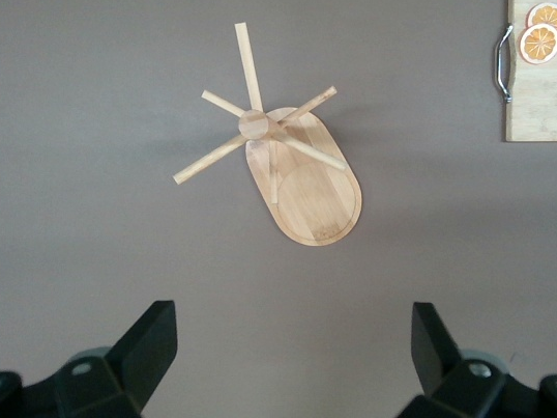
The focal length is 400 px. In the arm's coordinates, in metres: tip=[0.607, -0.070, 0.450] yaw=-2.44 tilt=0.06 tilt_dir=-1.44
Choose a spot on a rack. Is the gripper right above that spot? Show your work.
Rack: at (305, 189)
Spot straight below the gripper: (303, 203)
Gap right in the picture ≈ 0.004 m
Gap up in the picture ≈ 0.022 m
Picture right, in the arm's axes = (cos(yaw), sin(yaw)) = (cos(-2.44), sin(-2.44)) = (-0.764, -0.645)
Picture up, in the arm's axes = (-sin(yaw), cos(yaw)) = (0.645, -0.764)
Move = gap right * picture right + gap up * picture up = 0.004 * (-0.764, -0.645) + 0.022 * (0.645, -0.764) = (0.011, -0.019) m
Goal = tip + move = (0.607, -0.070) + (0.011, -0.019) = (0.618, -0.089) m
Length of the move = sqrt(0.011^2 + (-0.019)^2) = 0.022 m
Lined up (within 0.02 m)? 0.022 >= 0.02, so no
